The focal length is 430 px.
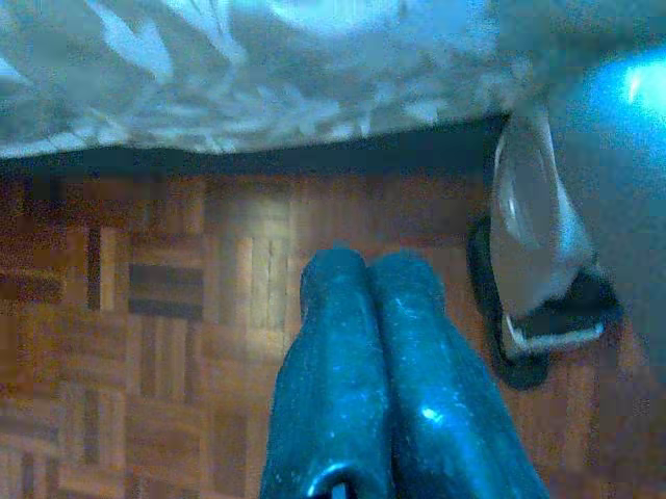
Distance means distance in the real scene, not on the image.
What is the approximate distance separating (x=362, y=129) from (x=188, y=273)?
1.487ft

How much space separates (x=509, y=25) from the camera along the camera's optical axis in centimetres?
15.8

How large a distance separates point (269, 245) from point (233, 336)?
150mm

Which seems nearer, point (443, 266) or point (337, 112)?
point (337, 112)

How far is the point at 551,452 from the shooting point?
1.811 ft

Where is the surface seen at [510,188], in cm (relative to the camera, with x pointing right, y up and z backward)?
(10.4, 3.4, -24.5)

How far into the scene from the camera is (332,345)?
61mm

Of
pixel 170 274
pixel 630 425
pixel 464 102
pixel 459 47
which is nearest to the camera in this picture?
pixel 459 47

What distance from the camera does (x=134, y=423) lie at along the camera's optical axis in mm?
689

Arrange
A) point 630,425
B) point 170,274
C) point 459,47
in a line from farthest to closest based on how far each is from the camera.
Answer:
1. point 170,274
2. point 630,425
3. point 459,47

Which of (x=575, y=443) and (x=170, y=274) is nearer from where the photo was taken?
(x=575, y=443)

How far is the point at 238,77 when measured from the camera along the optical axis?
8.37 inches

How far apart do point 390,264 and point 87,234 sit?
72.7 cm

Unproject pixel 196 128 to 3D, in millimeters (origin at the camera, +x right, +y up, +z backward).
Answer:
(-94, 82, -288)

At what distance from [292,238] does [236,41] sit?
1.420ft

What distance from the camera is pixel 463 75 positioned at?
0.676 ft

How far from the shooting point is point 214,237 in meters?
0.635

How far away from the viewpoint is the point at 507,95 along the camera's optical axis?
8.77 inches

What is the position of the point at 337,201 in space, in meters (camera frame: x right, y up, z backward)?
(0.006, 0.064, -0.582)

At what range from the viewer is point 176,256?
652 mm

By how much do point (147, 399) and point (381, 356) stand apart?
72.8 cm
